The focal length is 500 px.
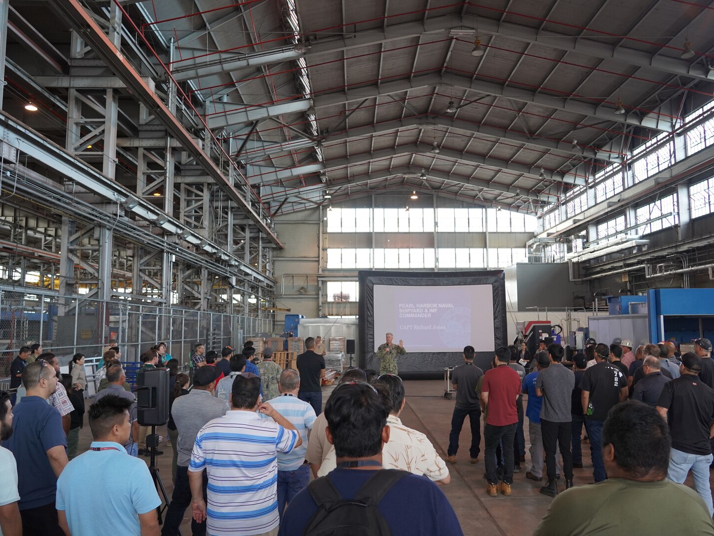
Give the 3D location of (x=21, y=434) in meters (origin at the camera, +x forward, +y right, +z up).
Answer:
(2.95, -1.95, -0.97)

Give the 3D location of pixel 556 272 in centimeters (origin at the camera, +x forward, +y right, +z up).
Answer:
(2709, 1104, -23)

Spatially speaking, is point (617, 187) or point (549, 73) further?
point (617, 187)

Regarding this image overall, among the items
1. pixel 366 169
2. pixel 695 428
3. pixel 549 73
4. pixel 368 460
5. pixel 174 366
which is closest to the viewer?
pixel 368 460

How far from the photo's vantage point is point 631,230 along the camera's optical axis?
72.1ft

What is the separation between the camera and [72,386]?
5765 mm

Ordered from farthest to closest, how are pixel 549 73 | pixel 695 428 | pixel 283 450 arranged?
pixel 549 73 > pixel 695 428 > pixel 283 450

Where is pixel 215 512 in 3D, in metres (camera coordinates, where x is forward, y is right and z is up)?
(2.78, -0.78, -1.36)

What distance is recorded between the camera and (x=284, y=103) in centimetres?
1696

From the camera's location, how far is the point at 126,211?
12.3m

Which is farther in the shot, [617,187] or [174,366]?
[617,187]

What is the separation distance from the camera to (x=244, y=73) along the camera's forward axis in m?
15.6

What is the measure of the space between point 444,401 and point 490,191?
2019 cm

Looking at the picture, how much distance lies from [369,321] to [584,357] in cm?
1044

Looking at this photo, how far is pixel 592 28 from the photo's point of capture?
1460 centimetres

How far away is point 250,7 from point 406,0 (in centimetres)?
447

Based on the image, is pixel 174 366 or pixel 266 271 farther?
pixel 266 271

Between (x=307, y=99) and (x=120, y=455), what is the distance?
1665 cm

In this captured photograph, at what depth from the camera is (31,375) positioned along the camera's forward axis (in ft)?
10.1

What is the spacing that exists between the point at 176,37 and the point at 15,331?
8.28 m

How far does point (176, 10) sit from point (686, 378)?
1322 cm

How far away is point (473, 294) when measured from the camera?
15920 millimetres

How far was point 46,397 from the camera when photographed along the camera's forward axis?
3.24 meters
